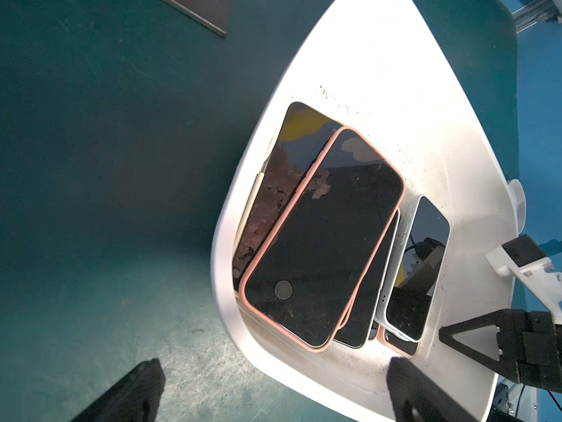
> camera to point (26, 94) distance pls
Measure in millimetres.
135 mm
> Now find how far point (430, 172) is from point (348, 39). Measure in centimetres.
18.3 cm
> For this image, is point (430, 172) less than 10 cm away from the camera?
No
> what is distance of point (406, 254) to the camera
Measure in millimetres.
252 mm
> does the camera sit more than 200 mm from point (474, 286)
Yes
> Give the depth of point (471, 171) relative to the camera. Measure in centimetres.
28.9 cm
